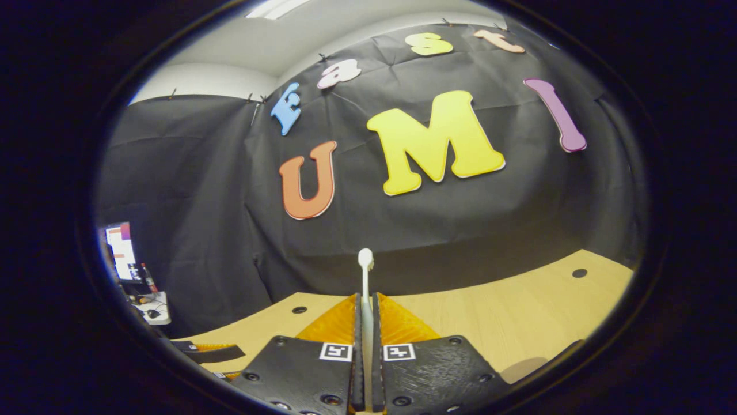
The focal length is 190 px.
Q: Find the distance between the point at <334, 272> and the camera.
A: 23.9 in
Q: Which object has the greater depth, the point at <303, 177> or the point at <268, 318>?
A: the point at <303, 177>
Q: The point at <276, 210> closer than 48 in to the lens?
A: yep
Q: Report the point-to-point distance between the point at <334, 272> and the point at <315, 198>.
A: 12.5 in
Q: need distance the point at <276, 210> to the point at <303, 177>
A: 8.8 in
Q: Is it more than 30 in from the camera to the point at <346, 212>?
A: nope
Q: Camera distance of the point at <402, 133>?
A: 20.9 in
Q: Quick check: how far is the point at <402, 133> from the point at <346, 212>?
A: 13.6 in
